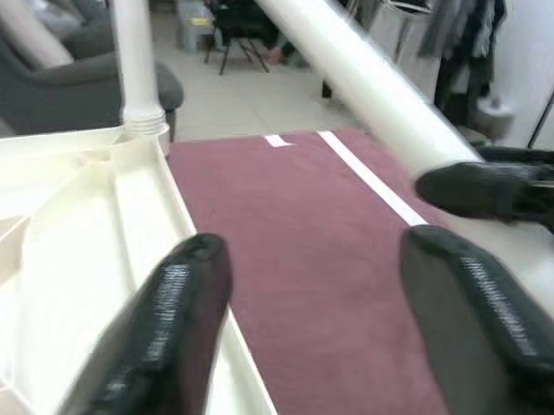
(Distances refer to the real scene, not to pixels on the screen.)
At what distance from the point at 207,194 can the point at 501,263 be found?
400 mm

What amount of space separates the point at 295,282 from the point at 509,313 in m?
0.29

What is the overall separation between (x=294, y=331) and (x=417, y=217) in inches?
7.99

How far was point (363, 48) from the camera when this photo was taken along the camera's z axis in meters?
0.24

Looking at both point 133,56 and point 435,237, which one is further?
point 133,56

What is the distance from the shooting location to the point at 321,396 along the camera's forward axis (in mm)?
261

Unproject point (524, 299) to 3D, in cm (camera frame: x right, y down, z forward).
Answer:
(4.0, 1.5, 6.3)

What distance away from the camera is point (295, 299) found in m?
0.33

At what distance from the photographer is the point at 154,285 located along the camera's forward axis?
0.231ft

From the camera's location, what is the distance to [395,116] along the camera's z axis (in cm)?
23.2

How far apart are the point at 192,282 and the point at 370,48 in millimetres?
218

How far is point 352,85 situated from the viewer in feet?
0.79

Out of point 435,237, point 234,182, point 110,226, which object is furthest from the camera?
point 234,182

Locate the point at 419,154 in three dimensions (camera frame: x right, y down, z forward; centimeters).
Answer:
(8.2, -3.1, 22.6)

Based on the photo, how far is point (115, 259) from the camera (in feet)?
1.04

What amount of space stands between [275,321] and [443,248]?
0.25 m

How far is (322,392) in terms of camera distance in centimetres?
26.4

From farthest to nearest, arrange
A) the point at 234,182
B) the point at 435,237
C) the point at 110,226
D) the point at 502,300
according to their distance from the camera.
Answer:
the point at 234,182 → the point at 110,226 → the point at 435,237 → the point at 502,300

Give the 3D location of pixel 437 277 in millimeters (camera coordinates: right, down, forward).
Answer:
(32, 14, 77)

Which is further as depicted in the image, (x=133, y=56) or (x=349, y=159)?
(x=349, y=159)

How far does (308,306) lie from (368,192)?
0.20 metres

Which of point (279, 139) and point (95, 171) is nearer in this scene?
point (95, 171)

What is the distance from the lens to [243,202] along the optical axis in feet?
1.46
